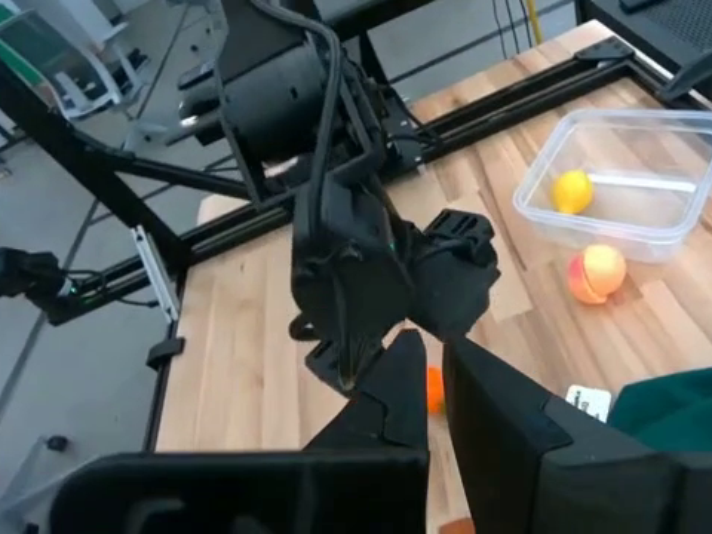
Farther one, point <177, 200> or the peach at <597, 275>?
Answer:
Point <177, 200> is more distant.
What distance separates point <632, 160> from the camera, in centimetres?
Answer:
It's 55.2 cm away.
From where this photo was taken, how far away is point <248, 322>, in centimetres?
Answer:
Roughly 65.9 cm.
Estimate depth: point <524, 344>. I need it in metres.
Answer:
Its depth is about 0.466 m.
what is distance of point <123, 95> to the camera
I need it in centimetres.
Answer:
Looks like 353.0 cm.
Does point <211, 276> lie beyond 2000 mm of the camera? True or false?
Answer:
False.
